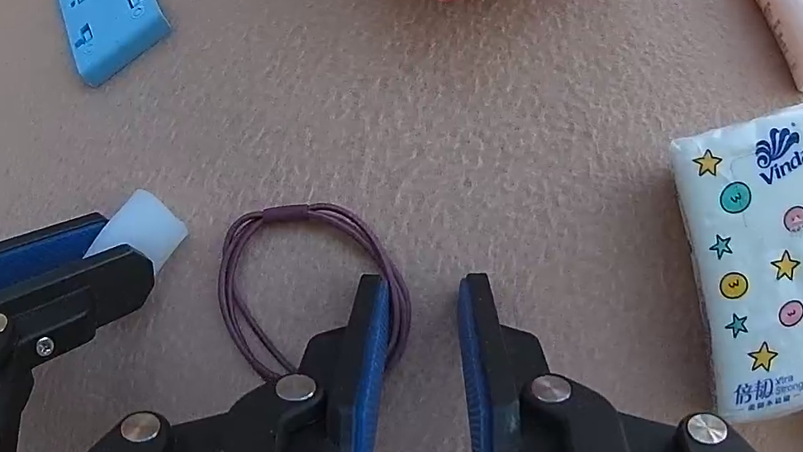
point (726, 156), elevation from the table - 2.8 centimeters
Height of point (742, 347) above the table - 2.5 centimeters
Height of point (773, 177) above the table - 3.3 centimeters
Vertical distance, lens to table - 13.0 centimeters
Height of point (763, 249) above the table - 2.9 centimeters
